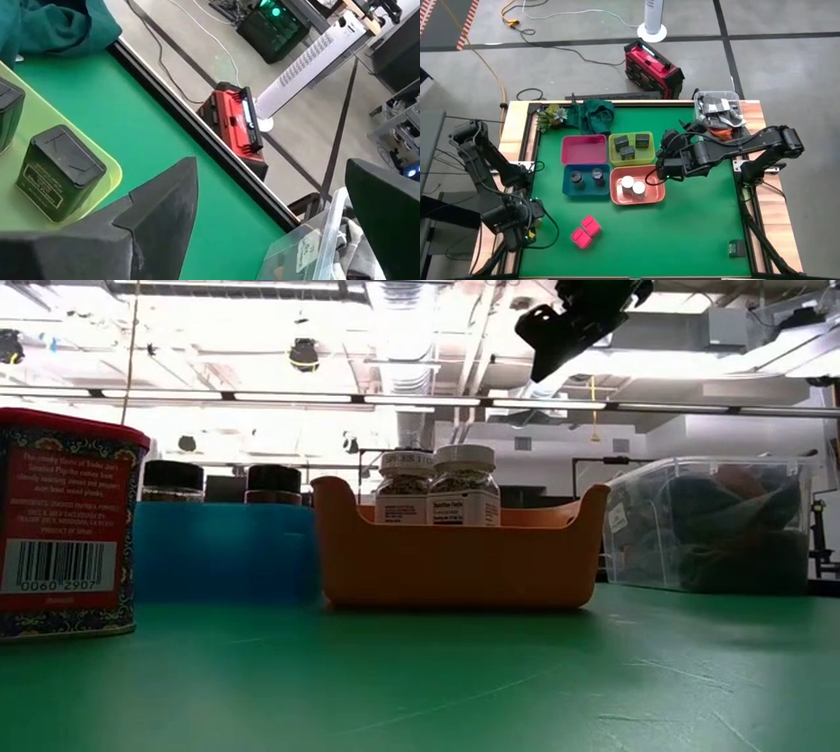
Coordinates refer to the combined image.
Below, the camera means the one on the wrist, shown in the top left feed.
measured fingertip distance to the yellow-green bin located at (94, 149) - 8.9 inches
